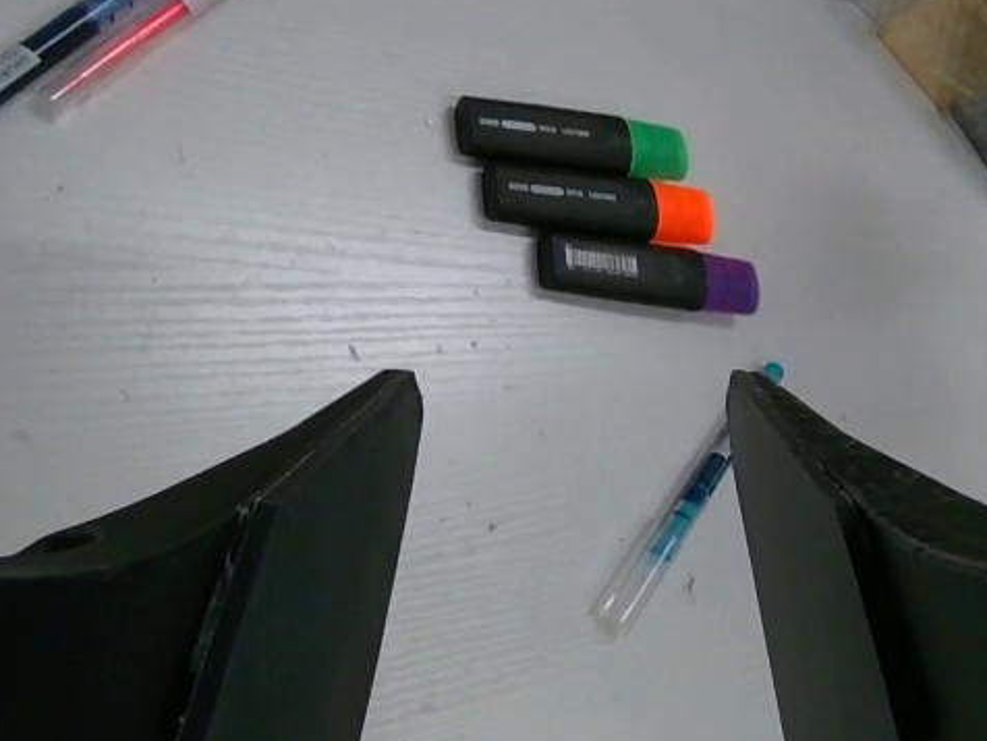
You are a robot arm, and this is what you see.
If I'm facing the camera, should I look to my left or right of the green marker at pixel column 567, row 135 to find the dark blue pen at pixel column 38, row 48?
right

A list of the two items meant to run from right to left was accidentally written left to right. Which item heads that mistaken list, the dark blue pen at pixel column 38, row 48 or the green marker at pixel column 567, row 135?
the dark blue pen

In normalised coordinates running from -1 at the left edge to +1 at the right edge, is the purple marker at pixel column 645, row 272's horizontal coordinate positive or negative?
positive

Which side of the image centre has room free of the thin blue-white pen at pixel column 677, row 511, left or right?
left

